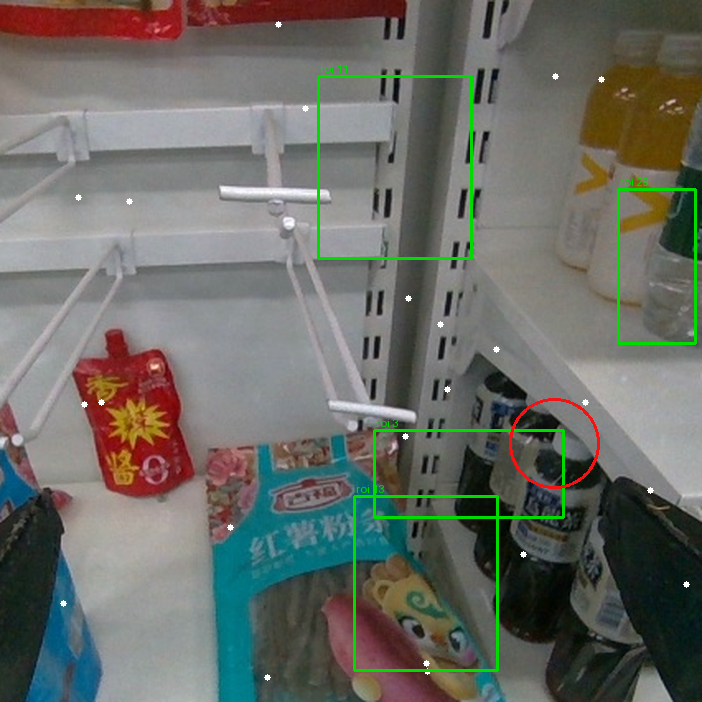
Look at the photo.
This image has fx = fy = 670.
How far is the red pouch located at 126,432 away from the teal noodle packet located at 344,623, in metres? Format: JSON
{"estimate_m": 0.292}
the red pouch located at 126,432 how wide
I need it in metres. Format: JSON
{"estimate_m": 0.092}
